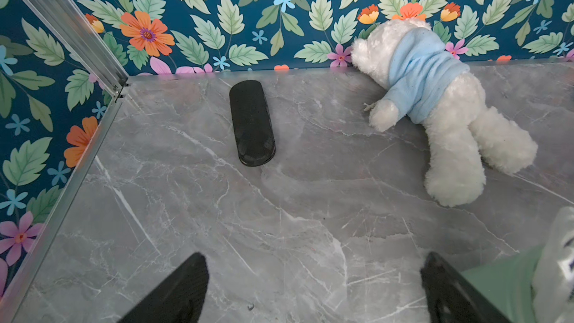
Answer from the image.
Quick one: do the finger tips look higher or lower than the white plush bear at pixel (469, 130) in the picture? lower
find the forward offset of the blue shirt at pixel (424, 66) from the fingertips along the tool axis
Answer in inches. 11.5 inches
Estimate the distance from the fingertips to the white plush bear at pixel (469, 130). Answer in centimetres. 36.4 centimetres
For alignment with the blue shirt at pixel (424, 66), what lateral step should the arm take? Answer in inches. right: 6.2 inches
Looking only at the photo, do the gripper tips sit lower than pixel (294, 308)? no
